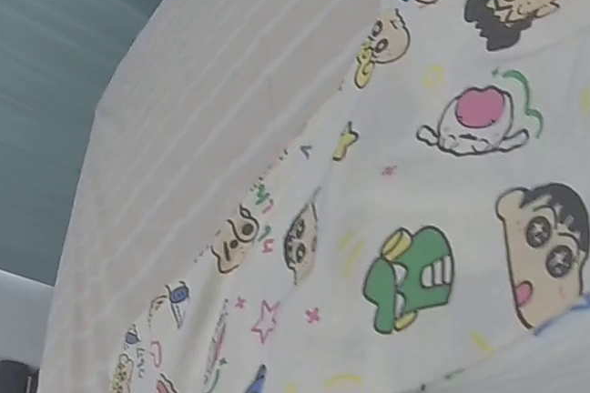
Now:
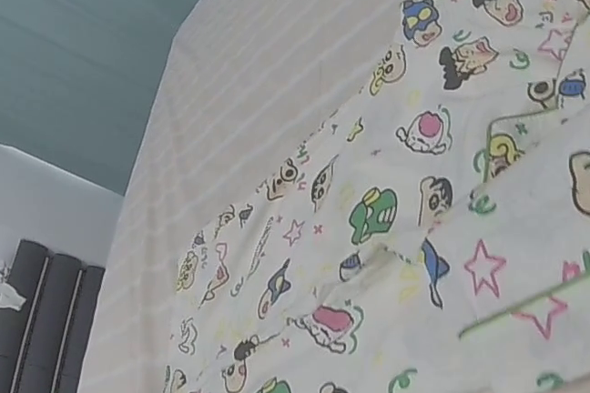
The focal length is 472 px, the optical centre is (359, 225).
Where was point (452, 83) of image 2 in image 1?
[500, 40]
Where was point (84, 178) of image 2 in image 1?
[23, 276]
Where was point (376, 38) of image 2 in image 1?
[348, 22]
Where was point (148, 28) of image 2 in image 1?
[72, 102]
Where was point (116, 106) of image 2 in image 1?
[46, 192]
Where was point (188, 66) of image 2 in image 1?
[112, 131]
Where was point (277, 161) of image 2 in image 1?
[225, 215]
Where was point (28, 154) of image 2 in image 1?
out of view
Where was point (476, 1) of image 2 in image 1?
out of view
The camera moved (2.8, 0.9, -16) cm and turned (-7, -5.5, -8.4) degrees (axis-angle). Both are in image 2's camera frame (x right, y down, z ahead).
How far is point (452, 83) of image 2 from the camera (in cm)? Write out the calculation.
Same point in image 1: (500, 40)
Lens distortion: too large to triangulate
Depth ≈ 34.4 cm
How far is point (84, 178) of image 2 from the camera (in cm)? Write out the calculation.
Same point in image 1: (23, 276)
Lens distortion: too large to triangulate
Depth ≈ 240.6 cm
